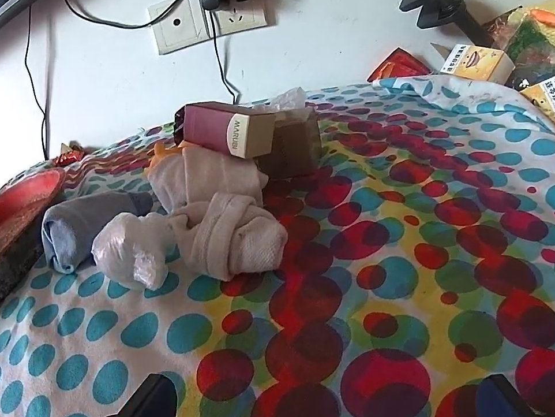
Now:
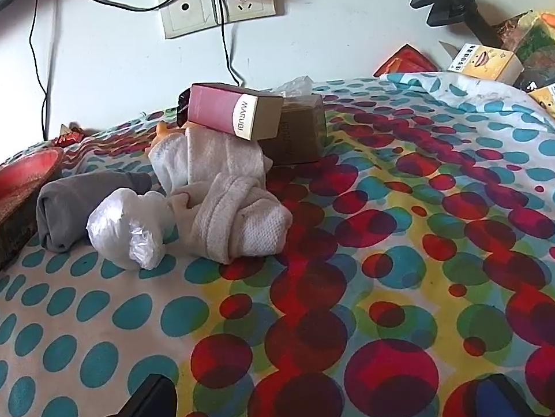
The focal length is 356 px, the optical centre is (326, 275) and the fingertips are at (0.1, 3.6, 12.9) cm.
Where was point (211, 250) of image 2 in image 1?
[211, 268]
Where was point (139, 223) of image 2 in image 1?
[141, 246]
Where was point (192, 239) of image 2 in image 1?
[193, 259]
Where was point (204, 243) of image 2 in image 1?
[204, 262]
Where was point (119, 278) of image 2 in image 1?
[125, 297]
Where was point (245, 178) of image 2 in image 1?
[241, 197]
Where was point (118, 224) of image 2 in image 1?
[121, 247]
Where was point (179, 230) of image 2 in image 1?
[180, 250]
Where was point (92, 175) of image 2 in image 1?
[94, 196]
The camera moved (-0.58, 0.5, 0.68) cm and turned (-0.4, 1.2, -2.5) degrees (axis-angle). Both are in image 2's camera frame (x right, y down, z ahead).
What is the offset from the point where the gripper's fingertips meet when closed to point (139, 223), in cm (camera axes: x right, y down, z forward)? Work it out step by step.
Same point in image 1: (141, 246)
Lens distortion: too large to triangulate
Depth ≈ 15.1 cm
Right of the camera ≈ -8.8 cm
Down from the camera ≈ -2.5 cm
From the fingertips = (right, down, depth) - fingertips = (-8.8, -2.5, 15.1) - (0.1, 3.6, 12.9) = (-8.9, -6.1, 2.2) cm
Is that point where the fingertips would close? no
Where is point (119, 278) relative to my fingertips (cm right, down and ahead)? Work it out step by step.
Same point in image 1: (125, 297)
Lens distortion: too large to triangulate
Depth ≈ 18.2 cm
Right of the camera ≈ -12.0 cm
Down from the camera ≈ 0.2 cm
From the fingertips = (right, down, depth) - fingertips = (-12.0, 0.2, 18.2) - (0.1, 3.6, 12.9) = (-12.1, -3.4, 5.3) cm
Is that point where the fingertips would close? no
